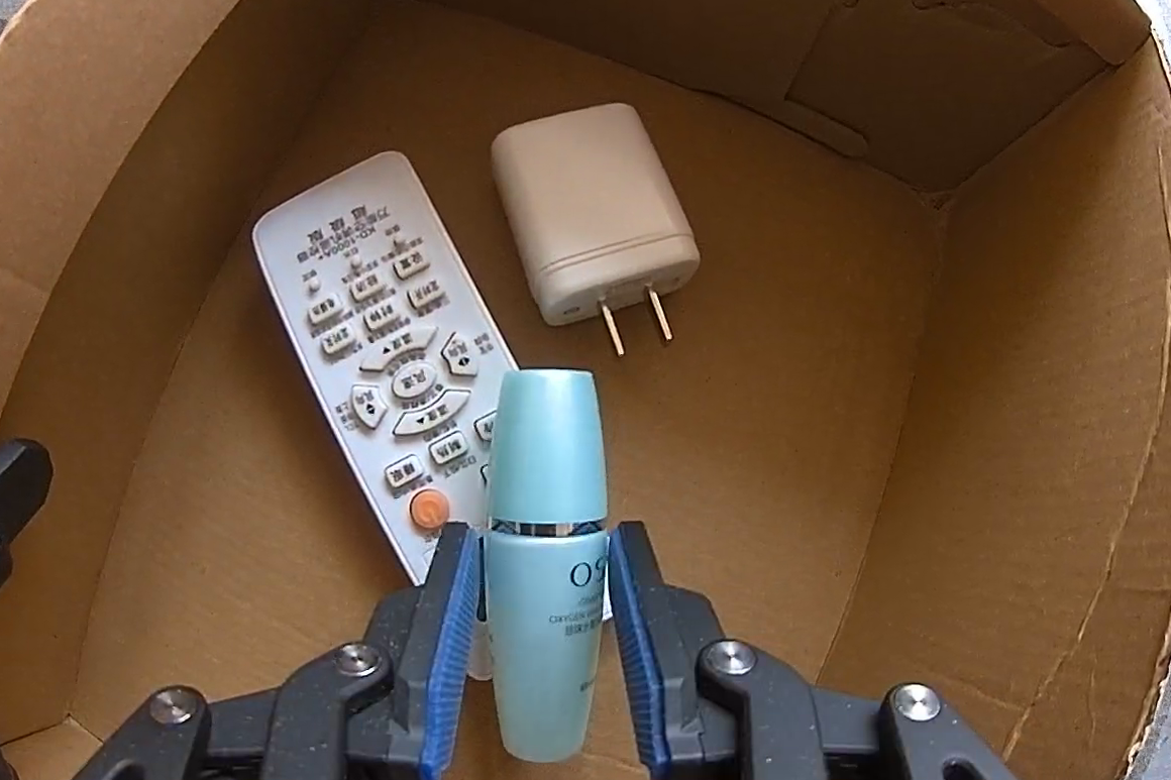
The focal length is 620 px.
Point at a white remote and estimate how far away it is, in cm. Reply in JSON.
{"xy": [385, 357], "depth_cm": 14.2}
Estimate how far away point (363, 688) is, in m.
0.073
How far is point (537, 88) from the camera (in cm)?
18.1
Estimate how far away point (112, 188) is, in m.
0.103
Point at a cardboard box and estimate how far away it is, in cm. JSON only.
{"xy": [172, 103], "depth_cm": 10.8}
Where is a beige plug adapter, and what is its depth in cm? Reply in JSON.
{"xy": [593, 209], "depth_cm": 14.6}
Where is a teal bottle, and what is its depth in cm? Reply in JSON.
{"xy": [546, 569], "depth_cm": 11.5}
